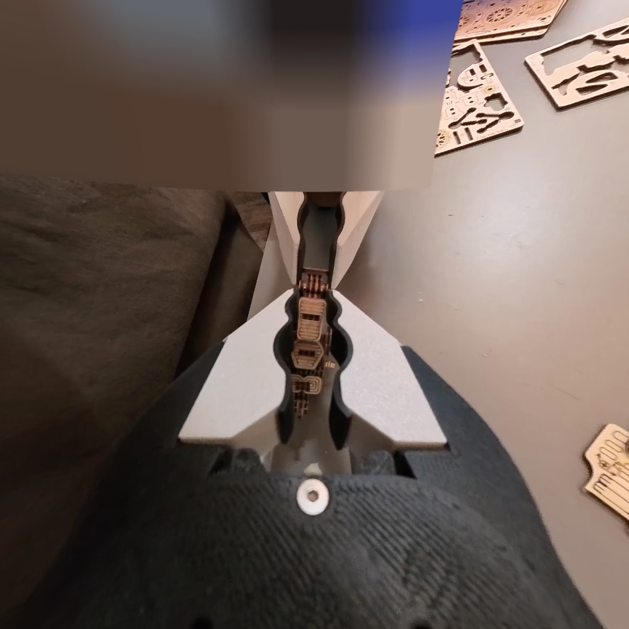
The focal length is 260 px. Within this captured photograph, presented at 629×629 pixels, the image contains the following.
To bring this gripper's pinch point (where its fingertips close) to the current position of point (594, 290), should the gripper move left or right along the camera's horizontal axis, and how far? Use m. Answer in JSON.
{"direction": "right", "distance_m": 0.167}

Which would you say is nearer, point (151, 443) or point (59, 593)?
point (59, 593)

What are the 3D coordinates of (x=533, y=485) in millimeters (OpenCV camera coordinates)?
(109, 84, 131)

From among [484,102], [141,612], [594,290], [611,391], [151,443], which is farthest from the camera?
[484,102]

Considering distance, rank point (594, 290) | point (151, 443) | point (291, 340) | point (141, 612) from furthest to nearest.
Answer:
point (594, 290)
point (291, 340)
point (151, 443)
point (141, 612)

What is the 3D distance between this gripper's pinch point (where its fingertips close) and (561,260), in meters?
0.162

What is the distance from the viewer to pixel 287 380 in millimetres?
79

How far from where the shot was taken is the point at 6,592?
11.3cm

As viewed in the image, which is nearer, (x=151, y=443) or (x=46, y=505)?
(x=151, y=443)

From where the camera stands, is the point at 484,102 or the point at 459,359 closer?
the point at 459,359

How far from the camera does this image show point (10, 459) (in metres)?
0.109

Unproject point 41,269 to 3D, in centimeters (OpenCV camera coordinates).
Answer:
(-13.4, -2.2, 12.9)

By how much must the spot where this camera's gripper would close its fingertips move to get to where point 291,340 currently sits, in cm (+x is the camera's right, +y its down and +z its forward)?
(-0.9, 2.5, -4.3)

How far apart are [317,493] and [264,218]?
143.9 cm

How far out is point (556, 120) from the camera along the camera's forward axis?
21.8 centimetres

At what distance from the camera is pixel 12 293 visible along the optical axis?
0.396 feet

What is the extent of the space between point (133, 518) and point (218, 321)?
7.76 inches

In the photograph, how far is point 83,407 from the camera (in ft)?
0.434

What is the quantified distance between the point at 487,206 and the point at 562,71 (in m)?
0.157

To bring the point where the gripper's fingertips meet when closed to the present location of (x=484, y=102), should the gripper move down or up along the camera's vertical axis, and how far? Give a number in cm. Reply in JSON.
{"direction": "up", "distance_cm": 18.8}

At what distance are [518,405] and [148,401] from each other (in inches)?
8.58

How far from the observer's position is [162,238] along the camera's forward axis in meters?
0.185

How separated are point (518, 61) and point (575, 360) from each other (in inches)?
12.12

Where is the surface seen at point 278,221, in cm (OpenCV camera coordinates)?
(-2.1, -5.4, 15.3)

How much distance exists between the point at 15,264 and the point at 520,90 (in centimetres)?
39.9

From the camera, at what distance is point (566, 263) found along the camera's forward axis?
0.554ft

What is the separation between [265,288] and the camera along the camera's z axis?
0.252 metres
